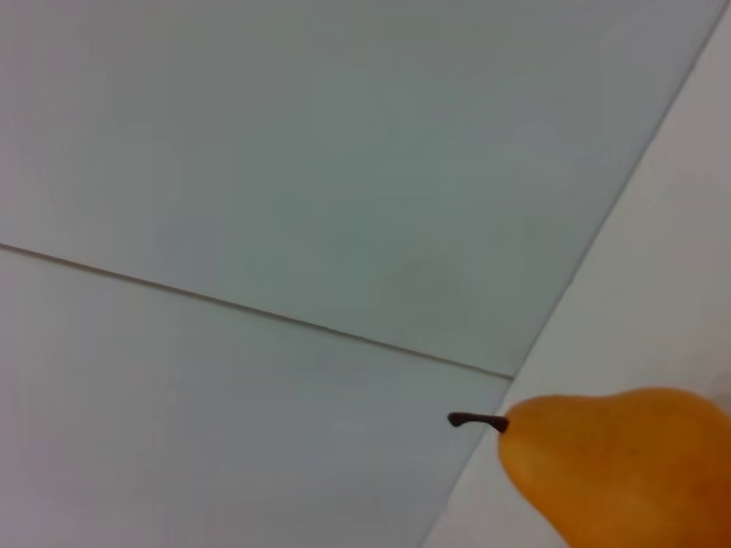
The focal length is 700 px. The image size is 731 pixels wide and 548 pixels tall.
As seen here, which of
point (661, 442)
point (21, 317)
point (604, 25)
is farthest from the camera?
point (21, 317)

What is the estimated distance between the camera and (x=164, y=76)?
0.344 meters

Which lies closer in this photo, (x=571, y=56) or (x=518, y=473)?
(x=518, y=473)

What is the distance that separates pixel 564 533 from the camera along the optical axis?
0.221 m

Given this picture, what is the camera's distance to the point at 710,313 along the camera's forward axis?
0.895 ft

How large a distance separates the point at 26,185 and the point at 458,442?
31.8cm

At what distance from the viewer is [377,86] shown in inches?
13.52

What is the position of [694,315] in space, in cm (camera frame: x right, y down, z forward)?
(13.1, 1.7, 28.2)

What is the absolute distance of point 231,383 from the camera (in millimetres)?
463

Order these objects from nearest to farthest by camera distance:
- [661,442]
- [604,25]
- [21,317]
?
1. [661,442]
2. [604,25]
3. [21,317]

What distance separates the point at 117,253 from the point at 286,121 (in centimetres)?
13.0

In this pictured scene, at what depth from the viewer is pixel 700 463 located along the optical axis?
212mm

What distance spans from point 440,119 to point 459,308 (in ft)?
0.402

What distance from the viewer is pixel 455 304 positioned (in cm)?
42.2

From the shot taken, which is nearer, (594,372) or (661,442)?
(661,442)

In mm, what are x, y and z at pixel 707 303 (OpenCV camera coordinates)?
(133, 12, 276)

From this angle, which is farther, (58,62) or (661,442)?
(58,62)

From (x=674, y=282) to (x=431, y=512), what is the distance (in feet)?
1.018

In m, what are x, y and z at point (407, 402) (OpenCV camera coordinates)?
(0.028, 0.086, 0.473)

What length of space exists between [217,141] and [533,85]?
0.524 ft

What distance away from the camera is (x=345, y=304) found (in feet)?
1.388

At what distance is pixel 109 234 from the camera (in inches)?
15.64

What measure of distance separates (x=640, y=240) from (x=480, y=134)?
9.4 cm
